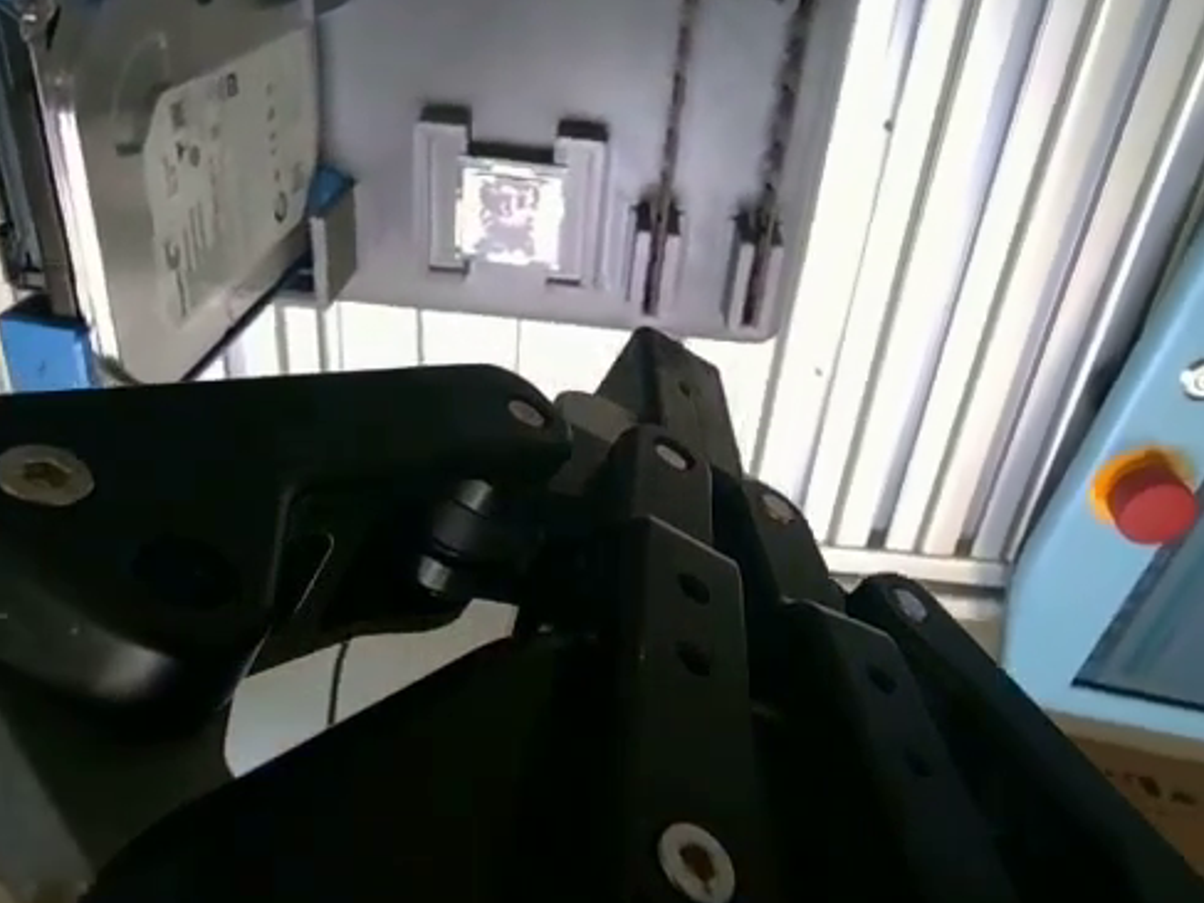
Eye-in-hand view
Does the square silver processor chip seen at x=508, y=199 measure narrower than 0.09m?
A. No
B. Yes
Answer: B
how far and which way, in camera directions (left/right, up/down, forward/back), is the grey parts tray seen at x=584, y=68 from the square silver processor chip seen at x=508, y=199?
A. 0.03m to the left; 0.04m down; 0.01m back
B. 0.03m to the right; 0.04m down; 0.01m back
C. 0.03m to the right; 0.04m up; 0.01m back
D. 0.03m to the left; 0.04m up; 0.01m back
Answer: C
